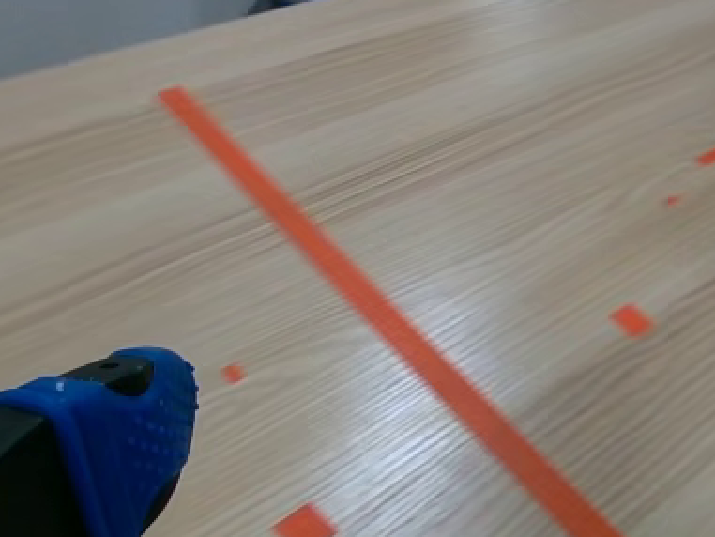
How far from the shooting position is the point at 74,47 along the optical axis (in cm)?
148.3

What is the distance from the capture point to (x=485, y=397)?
1.181 feet

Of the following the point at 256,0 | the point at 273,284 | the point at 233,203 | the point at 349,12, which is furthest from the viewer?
the point at 256,0

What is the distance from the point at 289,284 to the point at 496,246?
4.93 inches

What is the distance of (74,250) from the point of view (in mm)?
419

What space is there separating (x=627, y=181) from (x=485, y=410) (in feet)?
0.740

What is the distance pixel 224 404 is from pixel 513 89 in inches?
13.51

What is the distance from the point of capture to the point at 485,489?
12.72 inches

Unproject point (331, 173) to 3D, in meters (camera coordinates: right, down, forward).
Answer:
(-0.015, -0.059, 0.479)

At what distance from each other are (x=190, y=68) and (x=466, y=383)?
32.3 centimetres

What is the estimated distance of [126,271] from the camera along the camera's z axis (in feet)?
1.346

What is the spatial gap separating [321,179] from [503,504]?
24.0cm

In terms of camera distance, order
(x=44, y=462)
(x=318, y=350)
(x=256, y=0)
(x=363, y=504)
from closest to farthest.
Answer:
(x=44, y=462)
(x=363, y=504)
(x=318, y=350)
(x=256, y=0)

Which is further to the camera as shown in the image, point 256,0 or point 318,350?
point 256,0

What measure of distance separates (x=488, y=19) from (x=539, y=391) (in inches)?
15.18

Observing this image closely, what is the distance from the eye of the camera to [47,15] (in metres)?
1.418

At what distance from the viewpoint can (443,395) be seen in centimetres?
36.0

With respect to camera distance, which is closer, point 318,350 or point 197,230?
point 318,350

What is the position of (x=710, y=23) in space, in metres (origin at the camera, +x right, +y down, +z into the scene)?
(0.323, -0.225, 0.670)

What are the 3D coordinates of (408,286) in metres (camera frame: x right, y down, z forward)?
(0.029, 0.010, 0.413)

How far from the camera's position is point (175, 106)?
521mm

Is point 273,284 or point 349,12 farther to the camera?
point 349,12

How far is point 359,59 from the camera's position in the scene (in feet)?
1.898
